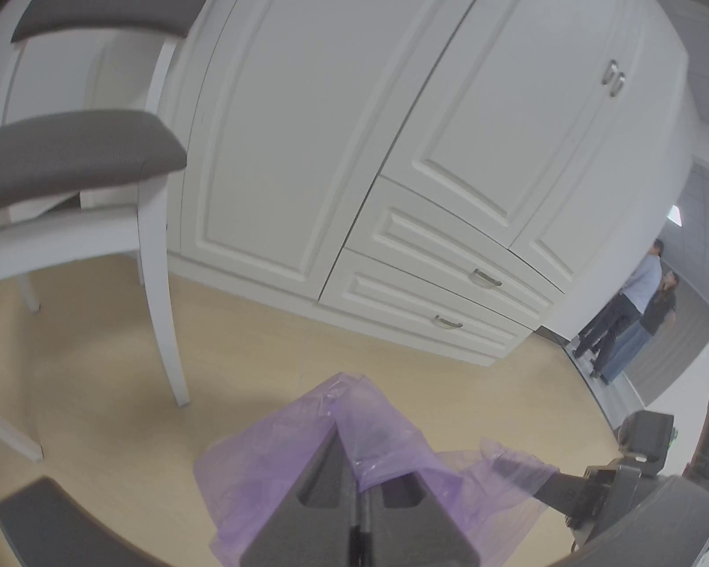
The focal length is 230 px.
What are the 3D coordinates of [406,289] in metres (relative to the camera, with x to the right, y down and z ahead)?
(0.142, 0.015, 0.614)

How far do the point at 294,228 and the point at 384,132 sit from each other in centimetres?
27.9

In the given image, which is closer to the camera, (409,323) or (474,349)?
(409,323)

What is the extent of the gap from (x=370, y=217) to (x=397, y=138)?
0.17 m

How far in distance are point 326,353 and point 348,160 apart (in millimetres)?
474

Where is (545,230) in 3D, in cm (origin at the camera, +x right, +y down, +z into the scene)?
(52.2, -15.6, 51.1)

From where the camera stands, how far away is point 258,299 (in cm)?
63.9

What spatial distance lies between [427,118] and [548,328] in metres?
2.04

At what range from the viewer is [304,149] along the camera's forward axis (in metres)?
0.42

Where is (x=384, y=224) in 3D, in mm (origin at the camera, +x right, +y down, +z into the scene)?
(67, -134, 509)

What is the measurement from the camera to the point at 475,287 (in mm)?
612

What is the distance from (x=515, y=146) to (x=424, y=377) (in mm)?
686

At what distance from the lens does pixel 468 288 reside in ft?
2.02

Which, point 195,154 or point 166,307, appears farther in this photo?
point 195,154

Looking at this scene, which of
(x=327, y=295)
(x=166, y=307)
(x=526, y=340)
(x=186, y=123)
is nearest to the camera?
(x=166, y=307)

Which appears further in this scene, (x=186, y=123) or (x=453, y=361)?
(x=453, y=361)

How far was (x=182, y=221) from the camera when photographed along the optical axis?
481 millimetres

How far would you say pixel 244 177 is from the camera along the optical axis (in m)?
0.44

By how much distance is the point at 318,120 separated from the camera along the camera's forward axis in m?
0.39

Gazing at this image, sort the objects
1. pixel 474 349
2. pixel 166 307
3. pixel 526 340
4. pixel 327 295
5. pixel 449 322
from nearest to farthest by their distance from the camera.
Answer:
pixel 166 307, pixel 327 295, pixel 449 322, pixel 474 349, pixel 526 340

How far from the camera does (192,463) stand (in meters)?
0.27

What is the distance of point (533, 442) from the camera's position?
612 mm

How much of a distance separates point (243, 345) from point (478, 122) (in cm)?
72.1
